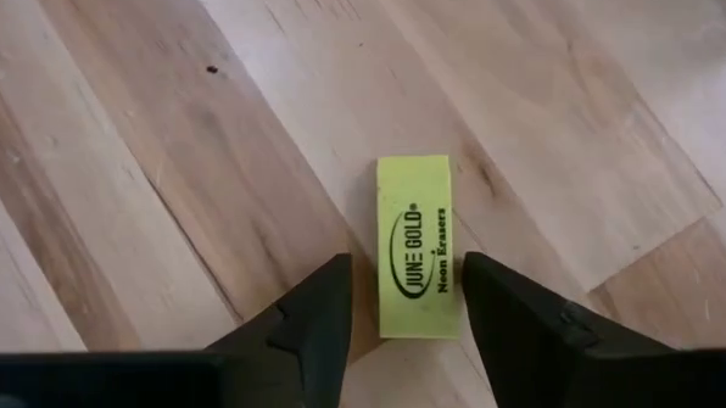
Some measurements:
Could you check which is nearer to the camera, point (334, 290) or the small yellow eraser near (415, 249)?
Point (334, 290)
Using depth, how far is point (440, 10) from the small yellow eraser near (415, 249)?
6.6 centimeters
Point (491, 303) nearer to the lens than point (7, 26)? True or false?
True
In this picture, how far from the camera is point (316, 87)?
11.2 centimeters
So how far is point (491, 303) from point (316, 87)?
7.4 centimeters
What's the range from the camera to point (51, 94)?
12.1 centimeters
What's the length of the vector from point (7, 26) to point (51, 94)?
2.6 centimeters
